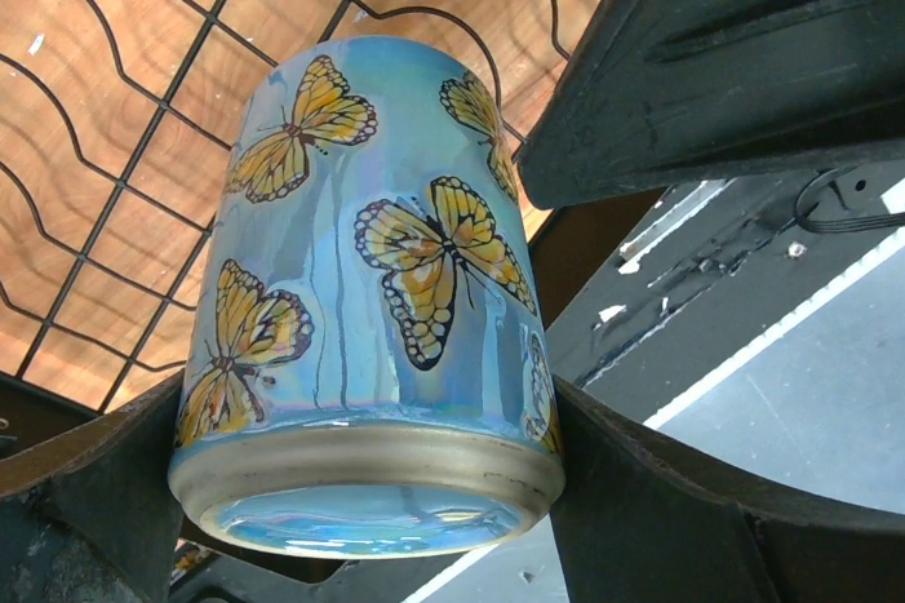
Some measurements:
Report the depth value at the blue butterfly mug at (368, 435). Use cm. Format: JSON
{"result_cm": 8.7}
